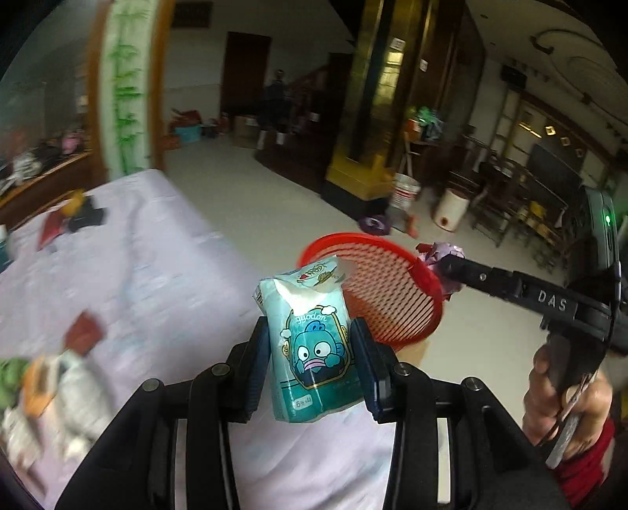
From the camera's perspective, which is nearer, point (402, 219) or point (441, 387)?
point (441, 387)

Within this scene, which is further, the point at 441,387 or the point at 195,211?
the point at 195,211

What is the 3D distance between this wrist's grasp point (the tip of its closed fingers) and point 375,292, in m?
0.318

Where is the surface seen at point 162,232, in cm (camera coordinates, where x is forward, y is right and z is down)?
(36.3, -26.2, -5.0)

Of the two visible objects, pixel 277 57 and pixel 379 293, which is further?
pixel 277 57

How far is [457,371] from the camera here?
1.049 m

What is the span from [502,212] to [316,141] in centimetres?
248.0

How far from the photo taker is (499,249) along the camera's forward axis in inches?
87.62

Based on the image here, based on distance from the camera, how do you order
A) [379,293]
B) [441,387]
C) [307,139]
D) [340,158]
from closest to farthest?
[441,387]
[379,293]
[340,158]
[307,139]

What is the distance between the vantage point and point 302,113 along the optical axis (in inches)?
109.90

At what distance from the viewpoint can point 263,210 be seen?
194.4 centimetres

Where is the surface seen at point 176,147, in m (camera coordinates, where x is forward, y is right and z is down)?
(3.022, -2.116, -1.764)

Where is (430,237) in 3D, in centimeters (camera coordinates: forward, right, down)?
(206.5, 110.6, -21.7)

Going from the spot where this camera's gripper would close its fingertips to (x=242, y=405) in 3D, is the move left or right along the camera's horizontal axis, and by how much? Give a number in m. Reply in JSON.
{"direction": "left", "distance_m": 0.022}

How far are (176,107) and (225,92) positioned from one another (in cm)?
98.2

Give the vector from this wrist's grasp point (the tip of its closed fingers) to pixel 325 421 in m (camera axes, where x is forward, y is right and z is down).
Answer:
(0.056, 0.013, 0.113)

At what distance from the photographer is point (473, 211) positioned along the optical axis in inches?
109.66

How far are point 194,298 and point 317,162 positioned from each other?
2464mm

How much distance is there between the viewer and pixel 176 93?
284.0 cm

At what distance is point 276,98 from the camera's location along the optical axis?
2313mm

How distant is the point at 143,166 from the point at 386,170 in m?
1.769

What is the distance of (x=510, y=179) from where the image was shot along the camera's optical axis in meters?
1.966

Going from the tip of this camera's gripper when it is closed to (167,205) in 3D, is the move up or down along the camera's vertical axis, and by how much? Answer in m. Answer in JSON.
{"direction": "up", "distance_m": 0.150}

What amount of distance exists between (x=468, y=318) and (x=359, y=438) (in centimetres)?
157.6

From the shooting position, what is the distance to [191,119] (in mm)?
3167

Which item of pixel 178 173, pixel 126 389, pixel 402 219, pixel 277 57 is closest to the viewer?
pixel 126 389

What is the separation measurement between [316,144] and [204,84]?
2632 mm
